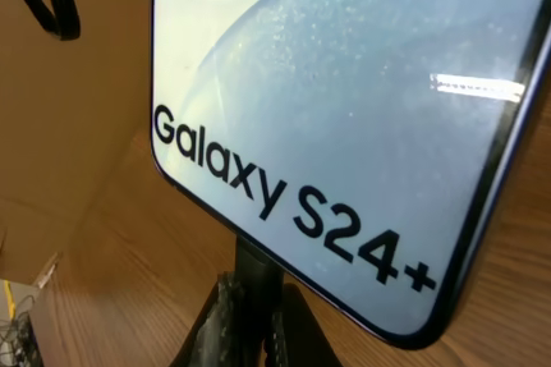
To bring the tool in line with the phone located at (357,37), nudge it right.
